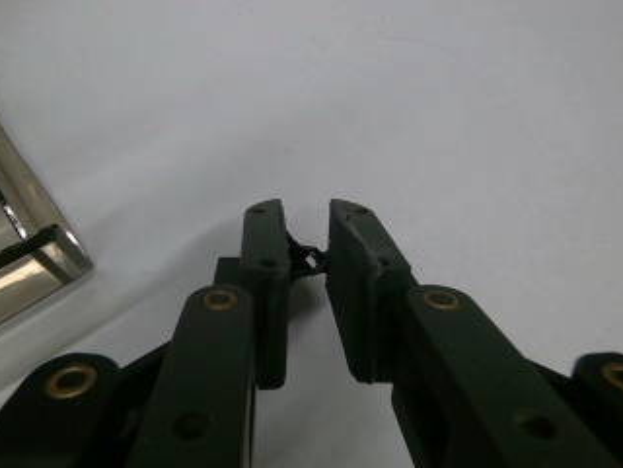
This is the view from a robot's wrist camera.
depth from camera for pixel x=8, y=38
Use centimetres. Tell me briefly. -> The distance from the camera to pixel x=8, y=38 is 12.9 centimetres.
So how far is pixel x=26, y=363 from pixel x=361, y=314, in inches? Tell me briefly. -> A string stretched from pixel x=26, y=363 to pixel x=361, y=314 would measure 3.2 inches.
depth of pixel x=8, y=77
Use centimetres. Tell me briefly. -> In this image, the depth of pixel x=8, y=77 is roughly 12.4 centimetres.
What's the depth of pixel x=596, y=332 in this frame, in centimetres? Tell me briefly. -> The camera sees pixel x=596, y=332 at a depth of 13.2 centimetres.
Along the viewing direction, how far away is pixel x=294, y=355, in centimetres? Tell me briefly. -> Measured from the camera, pixel x=294, y=355 is 11.0 centimetres away.
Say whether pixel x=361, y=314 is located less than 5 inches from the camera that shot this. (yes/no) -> yes
